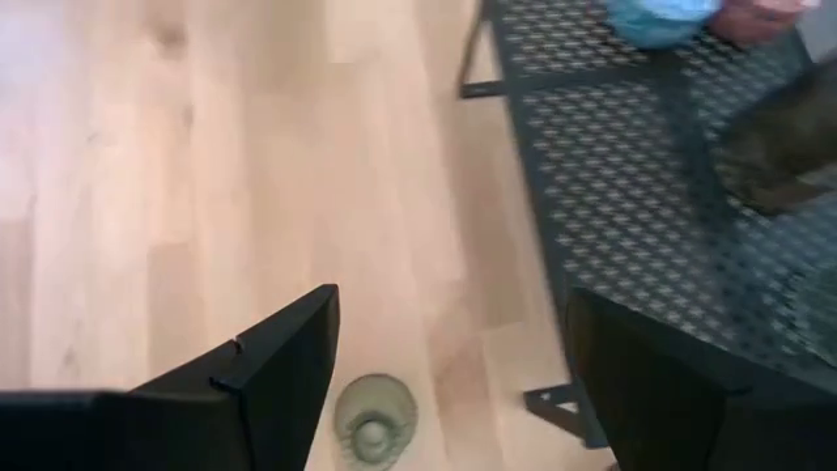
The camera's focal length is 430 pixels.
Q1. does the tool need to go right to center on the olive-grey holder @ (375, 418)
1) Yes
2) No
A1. 2

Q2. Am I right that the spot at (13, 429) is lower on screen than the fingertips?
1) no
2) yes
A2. 2

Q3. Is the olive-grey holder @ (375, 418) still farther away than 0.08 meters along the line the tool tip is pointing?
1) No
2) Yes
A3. 2

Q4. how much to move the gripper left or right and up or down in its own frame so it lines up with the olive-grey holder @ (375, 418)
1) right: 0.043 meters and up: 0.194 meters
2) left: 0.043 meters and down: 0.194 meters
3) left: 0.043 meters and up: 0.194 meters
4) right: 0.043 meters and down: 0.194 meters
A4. 2

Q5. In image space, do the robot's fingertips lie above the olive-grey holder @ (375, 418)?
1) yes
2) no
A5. 1

